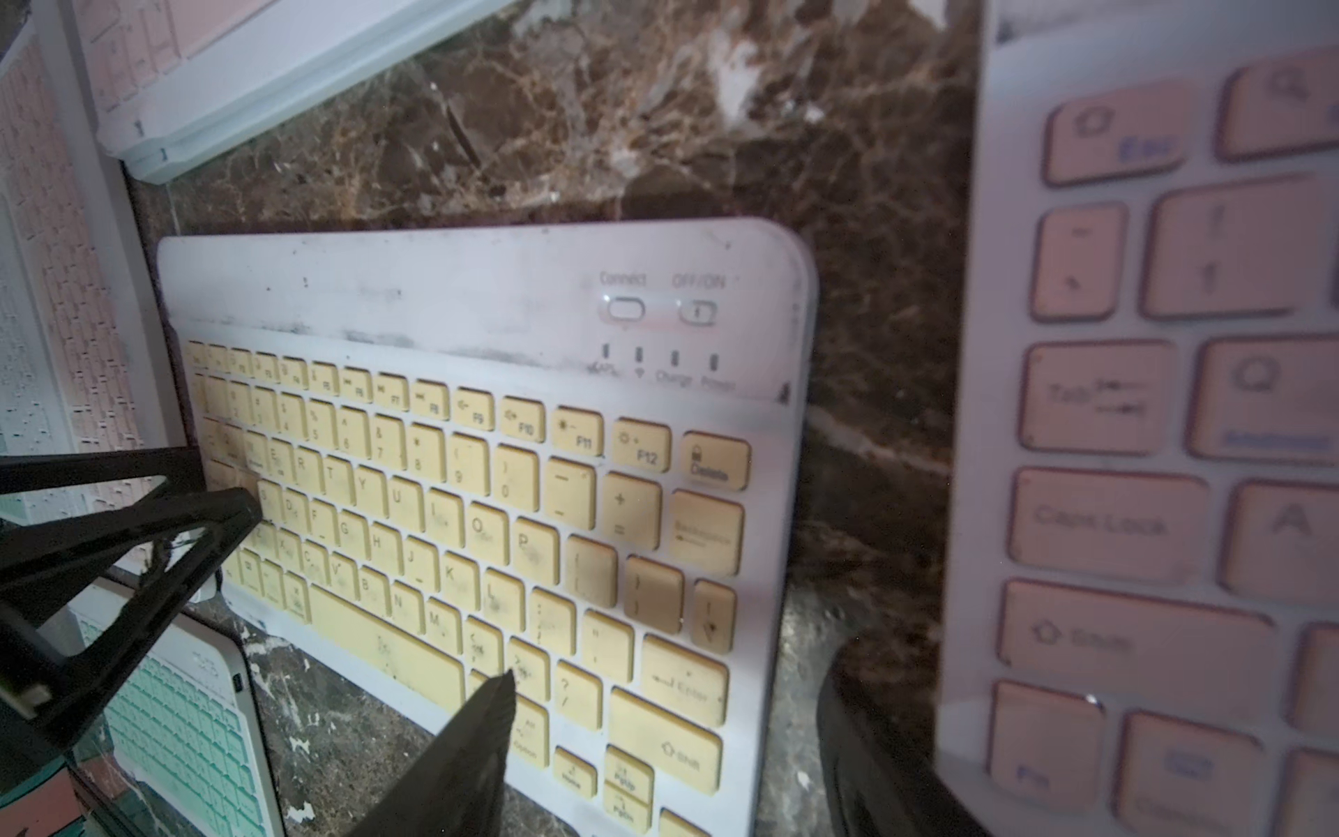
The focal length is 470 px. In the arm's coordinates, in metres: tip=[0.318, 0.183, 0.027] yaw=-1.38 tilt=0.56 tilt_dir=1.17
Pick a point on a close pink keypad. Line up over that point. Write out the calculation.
Close pink keypad: at (1160, 448)
Spot straight below the gripper: (682, 674)
Error right in the image ≈ 0.070 m
Error up in the image ≈ 0.053 m
Image right, in the arm's axes = (cos(yaw), sin(yaw)) = (cos(-1.38), sin(-1.38)) = (0.190, -0.982)
Image up, in the arm's axes = (-sin(yaw), cos(yaw)) = (0.982, 0.190)
Move = error right × image right + error up × image up = 0.070 × (0.190, -0.982) + 0.053 × (0.982, 0.190) = (0.065, -0.059) m
Target = tip + move = (0.318, 0.183) + (0.065, -0.059) = (0.383, 0.124) m
Distance to move = √(0.065² + (-0.059)²) = 0.088 m
Already lined up (within 0.02 m)? 0.088 ≥ 0.02, so no
